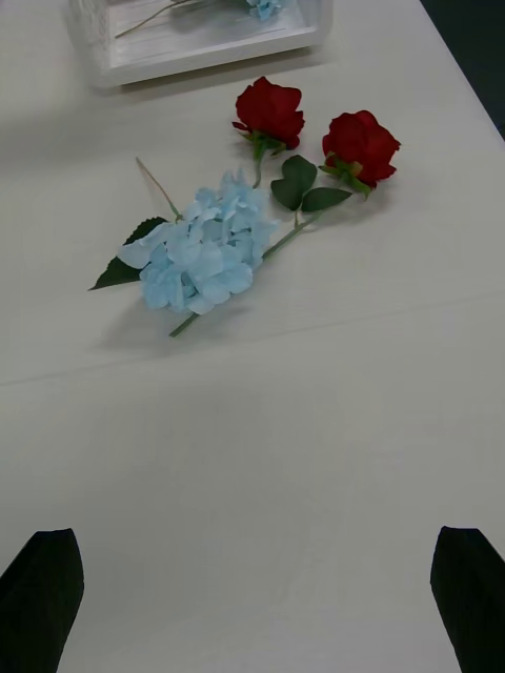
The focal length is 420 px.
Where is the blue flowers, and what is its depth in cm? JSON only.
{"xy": [200, 252], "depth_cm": 39.4}
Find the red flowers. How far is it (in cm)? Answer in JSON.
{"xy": [271, 111], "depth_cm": 50.2}
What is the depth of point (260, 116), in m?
0.508
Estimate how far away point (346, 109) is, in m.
0.564
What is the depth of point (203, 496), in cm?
37.4
